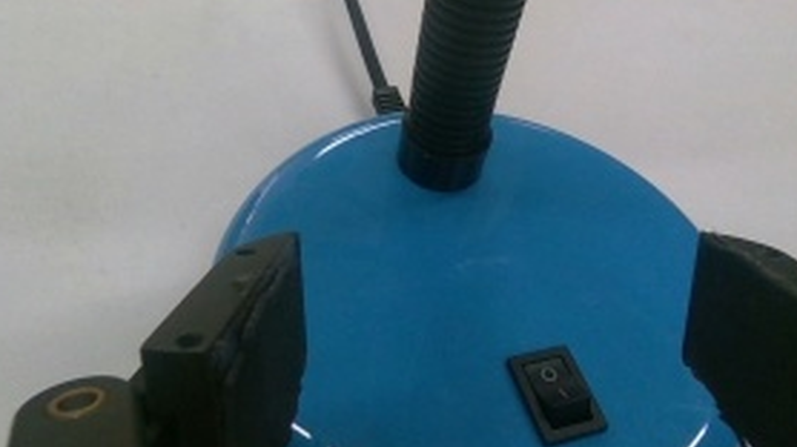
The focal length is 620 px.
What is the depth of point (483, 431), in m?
0.126
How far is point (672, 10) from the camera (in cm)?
30.2
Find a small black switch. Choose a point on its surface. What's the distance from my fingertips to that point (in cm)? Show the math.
Where the fingertips would meet: at (488, 277), depth: about 11.2 cm
Small black switch: at (551, 388), depth: about 13.2 cm
Forward = object depth - fingertip depth = 13.2 - 11.2 = 2.0 cm
Right of the fingertips: about 1.5 cm
Down from the fingertips: about 2.4 cm
Distance = sqrt(forward^2 + right^2 + down^2) = sqrt(2.0^2 + 1.5^2 + 2.4^2) = 3.5 cm
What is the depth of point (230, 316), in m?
0.072
